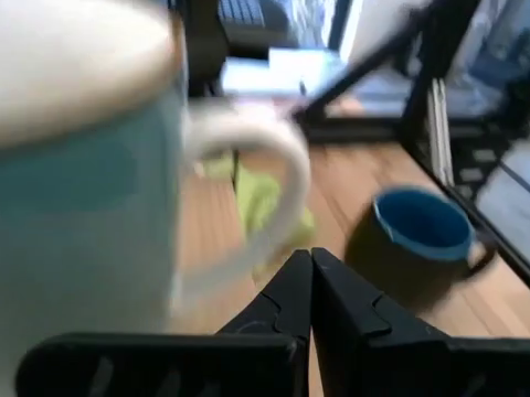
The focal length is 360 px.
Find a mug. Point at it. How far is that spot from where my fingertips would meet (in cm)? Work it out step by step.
Where the fingertips would meet: at (310, 264), depth ≈ 11.0 cm
Mug: at (410, 222), depth ≈ 33.3 cm
Forward = object depth − fingertip depth = 33.3 − 11.0 = 22.3 cm
Right of the fingertips ≈ 11.4 cm
Down from the fingertips ≈ 0.0 cm
Straight-line distance = √(forward² + right² + down²) = √(22.3² + 11.4² + 0.0²) = 25.0 cm
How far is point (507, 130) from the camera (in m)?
0.665
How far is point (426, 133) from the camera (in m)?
0.575
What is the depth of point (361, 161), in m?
0.551
